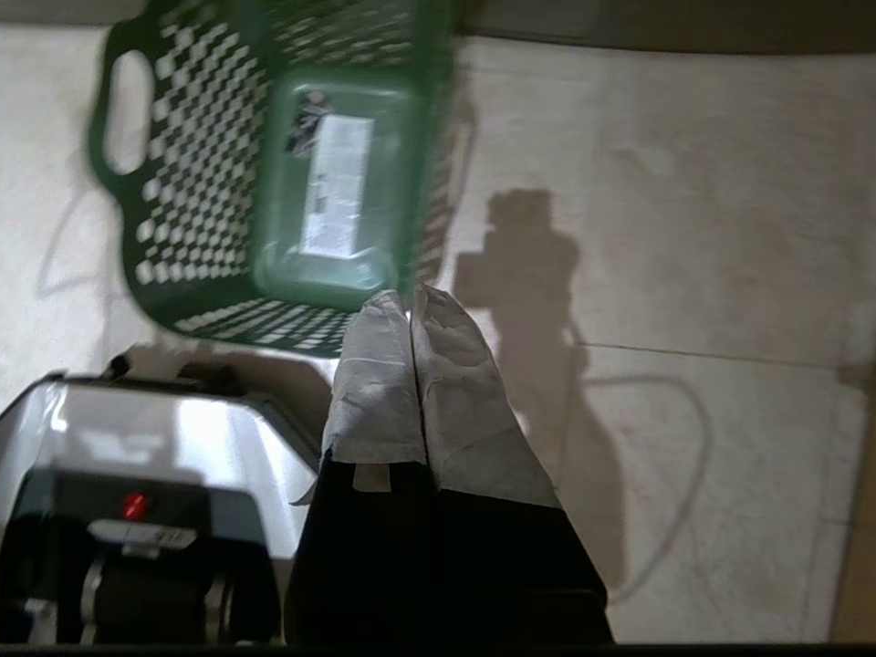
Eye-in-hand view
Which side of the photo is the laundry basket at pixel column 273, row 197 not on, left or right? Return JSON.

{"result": "right"}

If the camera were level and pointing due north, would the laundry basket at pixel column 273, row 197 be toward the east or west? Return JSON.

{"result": "west"}

